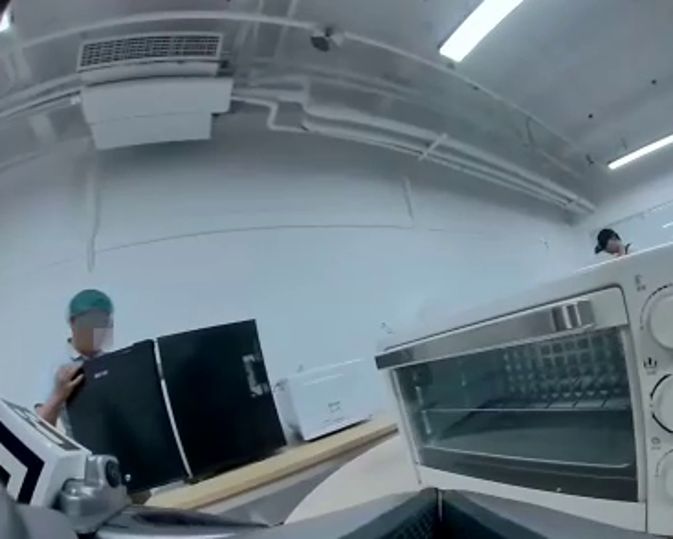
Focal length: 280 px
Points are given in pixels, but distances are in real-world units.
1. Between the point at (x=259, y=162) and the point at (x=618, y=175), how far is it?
about 5.84 metres
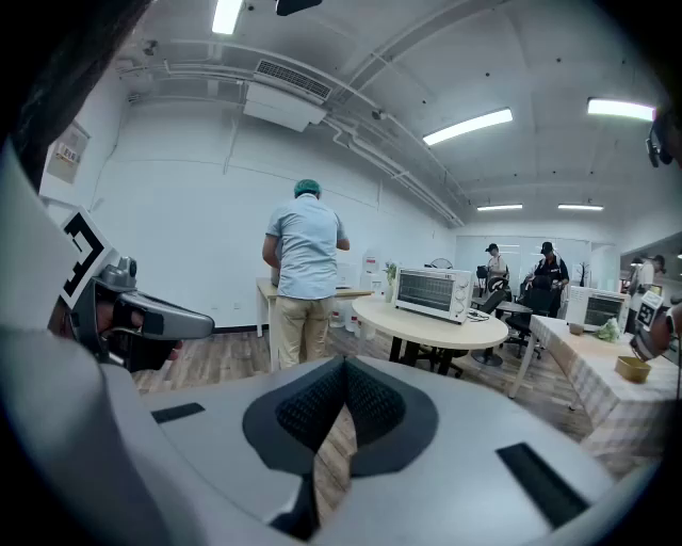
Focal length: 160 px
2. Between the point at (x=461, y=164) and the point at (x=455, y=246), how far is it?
about 3.16 metres
